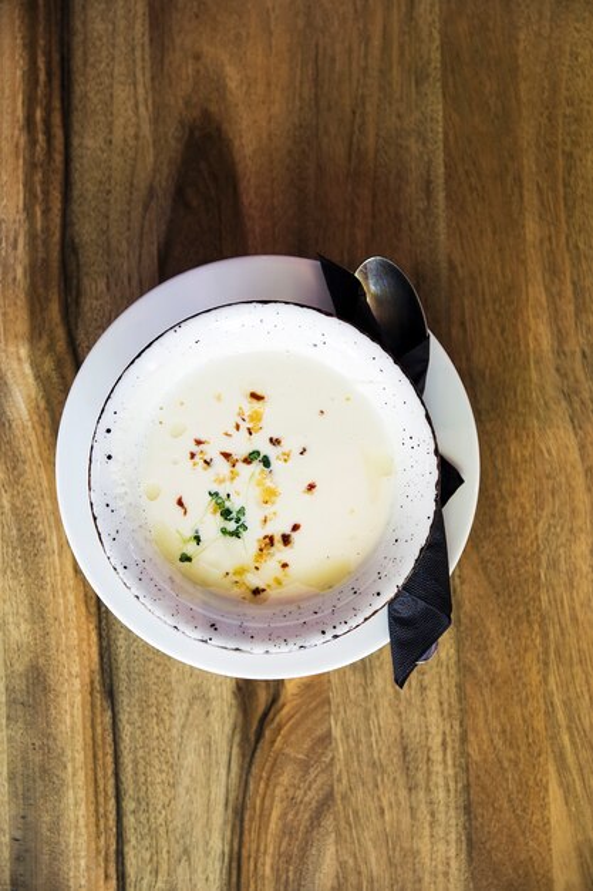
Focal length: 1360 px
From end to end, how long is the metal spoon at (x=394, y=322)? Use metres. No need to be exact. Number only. 0.19
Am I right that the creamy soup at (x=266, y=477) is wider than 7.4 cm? yes
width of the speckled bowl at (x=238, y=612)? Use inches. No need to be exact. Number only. 6
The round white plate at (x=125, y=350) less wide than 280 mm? yes
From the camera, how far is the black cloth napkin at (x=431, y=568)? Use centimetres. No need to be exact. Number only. 64
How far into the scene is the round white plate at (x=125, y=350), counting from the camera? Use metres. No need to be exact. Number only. 0.64
